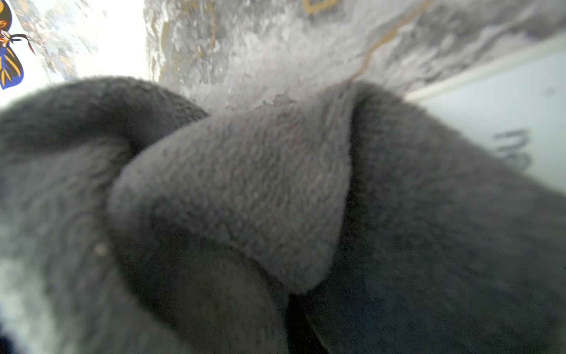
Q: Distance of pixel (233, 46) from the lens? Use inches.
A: 2.8
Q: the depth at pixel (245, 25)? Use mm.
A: 65
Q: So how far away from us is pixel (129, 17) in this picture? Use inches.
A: 4.0
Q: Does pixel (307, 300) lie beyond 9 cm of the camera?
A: No.
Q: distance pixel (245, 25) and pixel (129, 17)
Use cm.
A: 8.0
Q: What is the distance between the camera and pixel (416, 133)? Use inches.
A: 2.0
